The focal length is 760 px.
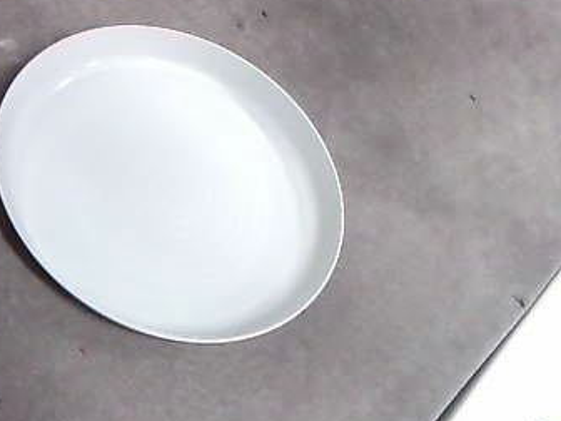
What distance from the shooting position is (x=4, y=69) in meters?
0.398

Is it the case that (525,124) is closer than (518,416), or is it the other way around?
(518,416)

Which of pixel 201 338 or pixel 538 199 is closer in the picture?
pixel 201 338

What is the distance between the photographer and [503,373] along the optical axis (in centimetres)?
45.1

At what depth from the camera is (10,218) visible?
0.345m

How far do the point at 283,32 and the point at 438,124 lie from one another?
125 millimetres

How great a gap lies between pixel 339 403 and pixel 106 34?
0.236 metres

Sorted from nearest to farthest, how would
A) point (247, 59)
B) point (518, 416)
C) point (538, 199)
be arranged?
point (518, 416) → point (247, 59) → point (538, 199)

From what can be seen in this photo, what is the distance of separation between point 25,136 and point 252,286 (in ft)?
0.446

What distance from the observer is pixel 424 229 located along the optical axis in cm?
48.0

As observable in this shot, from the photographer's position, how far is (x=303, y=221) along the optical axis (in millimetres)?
434

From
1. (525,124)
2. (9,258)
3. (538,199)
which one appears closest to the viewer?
(9,258)

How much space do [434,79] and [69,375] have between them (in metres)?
0.345

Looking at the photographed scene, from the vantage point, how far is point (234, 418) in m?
0.362

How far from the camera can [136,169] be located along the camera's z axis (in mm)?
402

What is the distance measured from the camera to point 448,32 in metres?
0.591

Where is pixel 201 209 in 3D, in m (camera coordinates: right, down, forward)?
(-0.043, 0.000, 0.409)

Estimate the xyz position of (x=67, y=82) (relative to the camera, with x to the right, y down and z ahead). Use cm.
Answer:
(-11.2, -6.7, 40.6)

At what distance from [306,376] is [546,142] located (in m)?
0.302

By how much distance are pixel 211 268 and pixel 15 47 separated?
155 mm

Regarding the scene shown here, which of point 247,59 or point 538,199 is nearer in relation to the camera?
point 247,59

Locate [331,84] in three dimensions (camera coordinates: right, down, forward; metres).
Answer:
(0.033, -0.082, 0.506)

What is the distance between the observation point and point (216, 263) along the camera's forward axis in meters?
0.397
